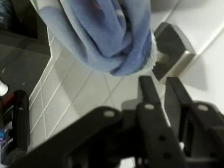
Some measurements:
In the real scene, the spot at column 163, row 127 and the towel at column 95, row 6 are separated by 20.3cm, point to point.
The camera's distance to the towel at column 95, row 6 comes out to 28.2cm.
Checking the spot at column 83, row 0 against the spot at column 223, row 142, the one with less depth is the spot at column 223, row 142.
